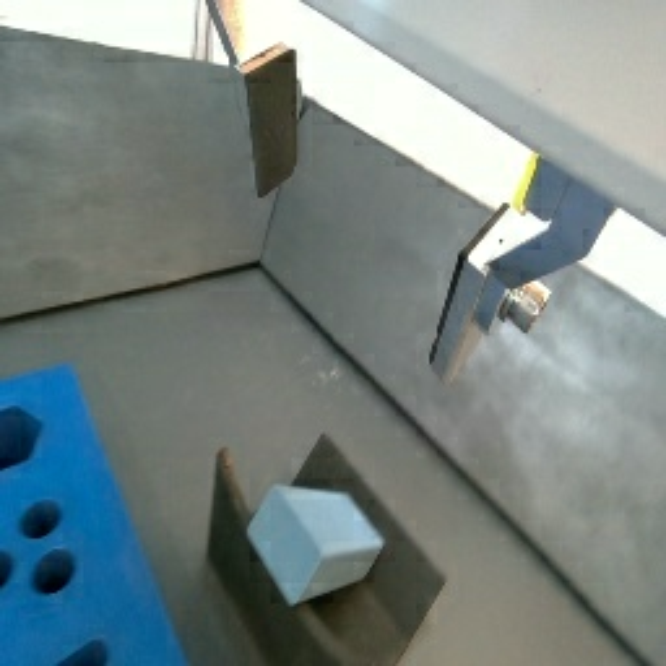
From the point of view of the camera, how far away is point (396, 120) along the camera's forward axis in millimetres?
608

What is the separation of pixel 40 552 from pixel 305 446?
0.207m

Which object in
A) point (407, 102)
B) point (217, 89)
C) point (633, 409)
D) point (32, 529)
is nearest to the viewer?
point (32, 529)

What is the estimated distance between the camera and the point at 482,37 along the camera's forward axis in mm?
69

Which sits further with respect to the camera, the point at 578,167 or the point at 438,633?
the point at 438,633

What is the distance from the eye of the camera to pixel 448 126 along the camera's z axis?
22.50 inches

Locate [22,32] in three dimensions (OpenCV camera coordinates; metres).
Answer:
(-0.293, -0.220, 0.391)

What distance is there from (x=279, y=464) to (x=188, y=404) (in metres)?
0.092

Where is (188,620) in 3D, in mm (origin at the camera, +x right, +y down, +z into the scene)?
(-83, 131, 247)

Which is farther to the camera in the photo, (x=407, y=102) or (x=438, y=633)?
(x=407, y=102)

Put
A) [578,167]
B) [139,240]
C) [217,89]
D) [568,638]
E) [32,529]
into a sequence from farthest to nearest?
[217,89]
[139,240]
[568,638]
[32,529]
[578,167]

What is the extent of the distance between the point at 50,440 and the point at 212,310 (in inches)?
9.30

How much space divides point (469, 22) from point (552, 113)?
0.019 m

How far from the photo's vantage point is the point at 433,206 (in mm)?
487

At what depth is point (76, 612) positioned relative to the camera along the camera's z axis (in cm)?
18.8

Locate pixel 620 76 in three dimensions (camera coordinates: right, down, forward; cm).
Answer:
(4.3, -2.8, 5.9)

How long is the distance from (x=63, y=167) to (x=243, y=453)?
0.939ft

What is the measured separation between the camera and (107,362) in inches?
14.60

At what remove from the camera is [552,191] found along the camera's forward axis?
0.086 meters

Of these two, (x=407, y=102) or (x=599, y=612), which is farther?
(x=407, y=102)

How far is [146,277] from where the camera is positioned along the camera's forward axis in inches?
17.74

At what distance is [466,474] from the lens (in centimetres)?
38.4

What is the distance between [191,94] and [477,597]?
1.670ft
